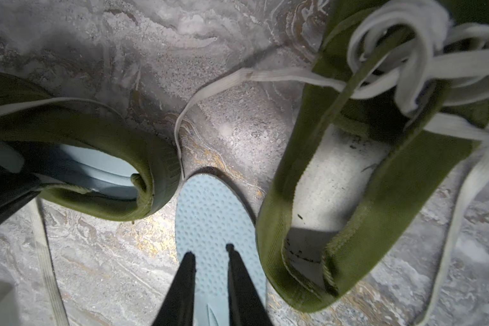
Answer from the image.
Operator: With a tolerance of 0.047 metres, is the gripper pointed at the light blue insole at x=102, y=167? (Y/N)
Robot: N
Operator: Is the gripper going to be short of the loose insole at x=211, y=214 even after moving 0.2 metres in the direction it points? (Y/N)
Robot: N
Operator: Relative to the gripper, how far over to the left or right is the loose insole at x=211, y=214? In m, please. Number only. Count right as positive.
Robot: -0.003
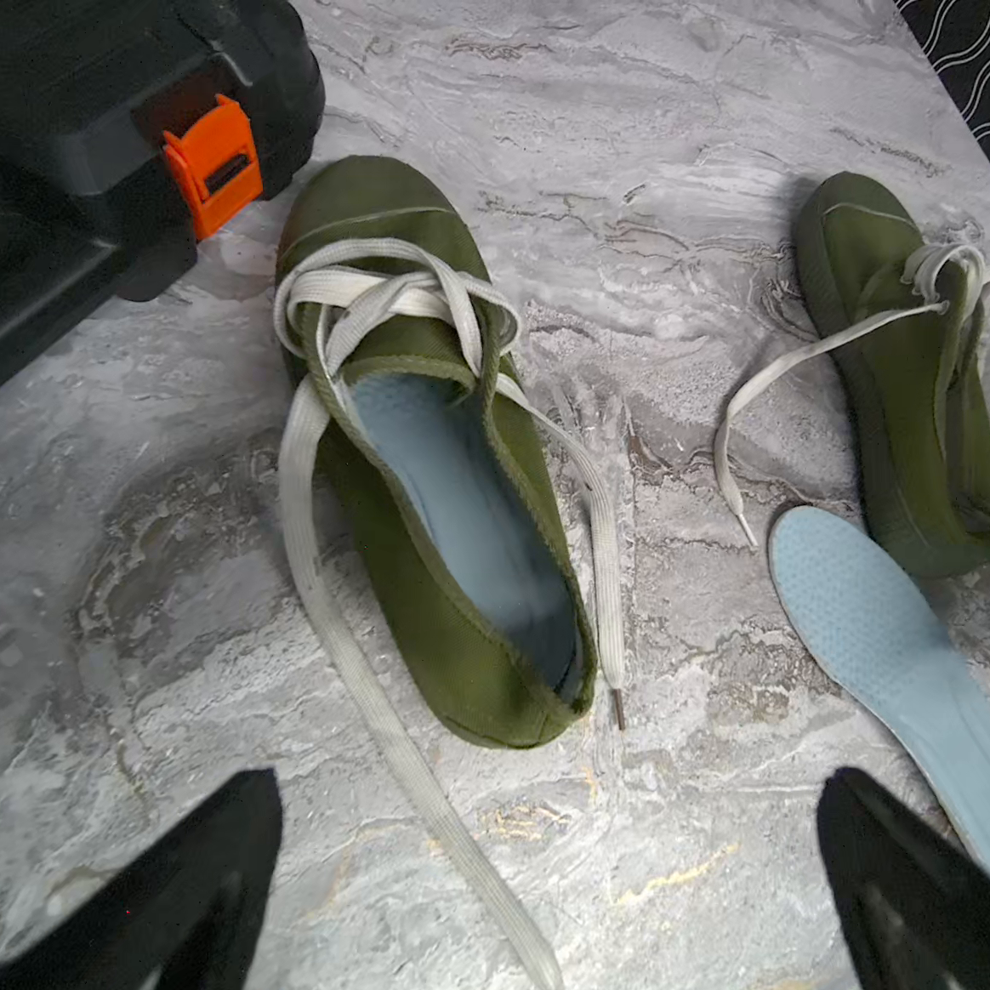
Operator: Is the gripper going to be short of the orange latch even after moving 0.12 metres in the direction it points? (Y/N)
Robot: Y
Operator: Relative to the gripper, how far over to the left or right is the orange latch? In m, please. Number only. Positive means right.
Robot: -0.137
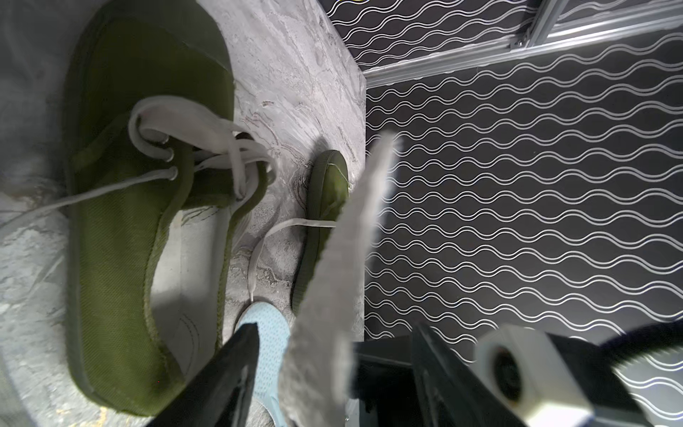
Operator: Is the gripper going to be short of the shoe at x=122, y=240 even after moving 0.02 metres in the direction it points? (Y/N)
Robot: Y
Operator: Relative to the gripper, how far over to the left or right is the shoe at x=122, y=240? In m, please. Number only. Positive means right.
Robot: -0.123
